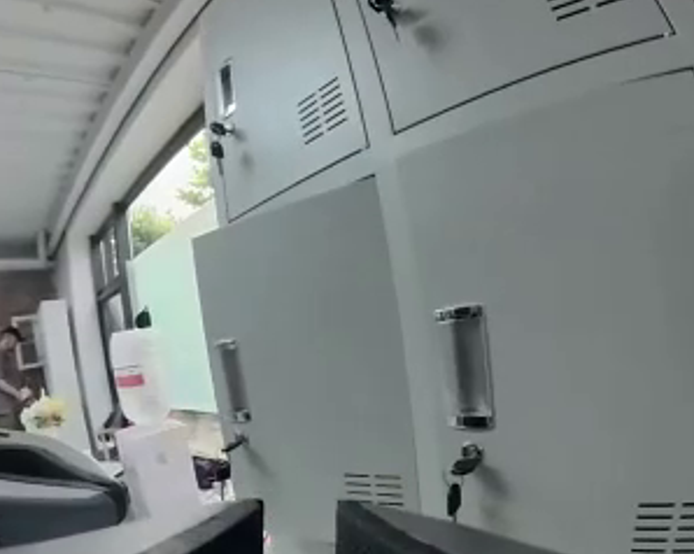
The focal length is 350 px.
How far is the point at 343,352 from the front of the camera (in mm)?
371

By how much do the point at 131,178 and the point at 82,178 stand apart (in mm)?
469

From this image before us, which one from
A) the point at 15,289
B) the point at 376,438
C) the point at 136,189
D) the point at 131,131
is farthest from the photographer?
the point at 15,289

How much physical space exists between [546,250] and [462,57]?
19.2cm

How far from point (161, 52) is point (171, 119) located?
50.1cm

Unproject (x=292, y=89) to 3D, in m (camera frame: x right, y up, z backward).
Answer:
(-0.066, 0.247, -0.439)

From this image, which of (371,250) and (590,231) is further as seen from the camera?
(371,250)

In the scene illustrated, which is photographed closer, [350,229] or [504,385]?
[504,385]

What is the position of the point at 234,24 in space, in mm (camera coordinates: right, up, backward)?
(-175, 431, -519)

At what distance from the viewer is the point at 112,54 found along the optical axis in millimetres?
1650

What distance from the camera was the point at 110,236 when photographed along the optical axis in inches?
125.75

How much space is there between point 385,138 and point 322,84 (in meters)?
0.124

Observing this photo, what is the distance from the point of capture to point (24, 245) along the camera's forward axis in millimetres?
3415

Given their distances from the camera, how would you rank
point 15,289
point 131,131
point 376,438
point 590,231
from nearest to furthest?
point 590,231 < point 376,438 < point 131,131 < point 15,289

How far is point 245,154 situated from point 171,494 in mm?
1656

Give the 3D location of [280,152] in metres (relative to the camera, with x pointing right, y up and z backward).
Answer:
(-0.084, 0.166, -0.453)

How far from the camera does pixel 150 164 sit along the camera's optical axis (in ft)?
7.962

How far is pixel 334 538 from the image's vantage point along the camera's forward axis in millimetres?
361

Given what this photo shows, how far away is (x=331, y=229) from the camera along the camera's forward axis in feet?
1.258

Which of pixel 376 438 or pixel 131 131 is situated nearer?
pixel 376 438

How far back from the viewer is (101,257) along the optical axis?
3353 millimetres

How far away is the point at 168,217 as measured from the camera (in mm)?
2386

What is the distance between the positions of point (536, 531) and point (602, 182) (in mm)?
296
